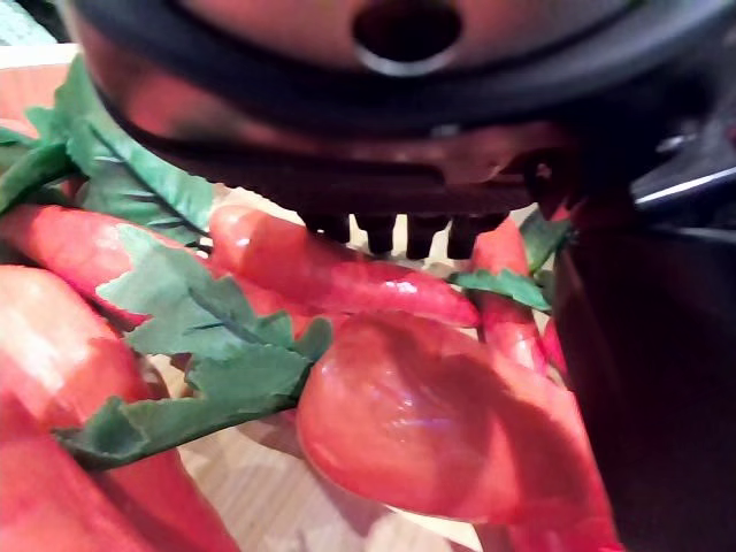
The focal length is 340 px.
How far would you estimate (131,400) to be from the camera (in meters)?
0.077

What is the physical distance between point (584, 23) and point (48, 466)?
0.109 metres

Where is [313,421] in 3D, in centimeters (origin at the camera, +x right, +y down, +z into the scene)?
(-1.5, 2.8, 7.5)

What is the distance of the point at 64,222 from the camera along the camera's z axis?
0.103 m

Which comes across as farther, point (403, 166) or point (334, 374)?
point (334, 374)

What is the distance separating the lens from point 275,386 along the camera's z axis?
0.277 ft

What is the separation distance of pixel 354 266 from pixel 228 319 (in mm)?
49

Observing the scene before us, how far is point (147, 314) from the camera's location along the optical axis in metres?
0.088

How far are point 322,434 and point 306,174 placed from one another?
2.08 inches

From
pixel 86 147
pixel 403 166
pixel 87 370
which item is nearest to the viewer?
pixel 403 166

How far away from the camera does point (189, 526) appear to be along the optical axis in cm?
7.3

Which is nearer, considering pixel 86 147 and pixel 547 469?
pixel 547 469

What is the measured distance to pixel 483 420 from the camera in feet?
0.256

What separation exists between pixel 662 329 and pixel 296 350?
80 mm

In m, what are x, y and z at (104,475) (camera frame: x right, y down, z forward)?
(-0.055, 0.036, 0.067)

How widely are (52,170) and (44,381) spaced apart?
81 millimetres

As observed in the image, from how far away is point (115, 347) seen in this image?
0.278 feet

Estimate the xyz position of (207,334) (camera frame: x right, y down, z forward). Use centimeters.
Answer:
(-4.6, 1.1, 9.0)

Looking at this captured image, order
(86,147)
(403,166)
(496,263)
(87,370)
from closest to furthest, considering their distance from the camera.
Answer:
(403,166) < (87,370) < (86,147) < (496,263)

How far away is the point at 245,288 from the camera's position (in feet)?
0.366

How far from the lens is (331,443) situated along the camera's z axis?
0.073 metres

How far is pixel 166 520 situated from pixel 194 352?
36mm

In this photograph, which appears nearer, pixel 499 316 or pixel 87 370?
pixel 87 370
